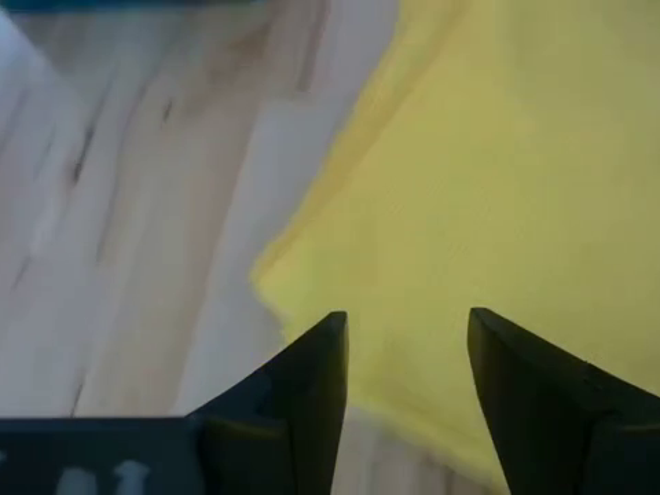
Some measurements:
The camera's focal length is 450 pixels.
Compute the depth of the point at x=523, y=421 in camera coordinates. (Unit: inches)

About 2.9 inches from the camera.

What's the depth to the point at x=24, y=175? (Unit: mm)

216 millimetres.

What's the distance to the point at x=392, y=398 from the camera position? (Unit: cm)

That's 14.5 centimetres.

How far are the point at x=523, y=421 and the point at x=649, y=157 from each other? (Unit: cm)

I get 13.0 centimetres.

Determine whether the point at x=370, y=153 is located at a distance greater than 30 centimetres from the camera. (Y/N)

N.

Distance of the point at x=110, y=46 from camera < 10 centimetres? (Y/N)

N.

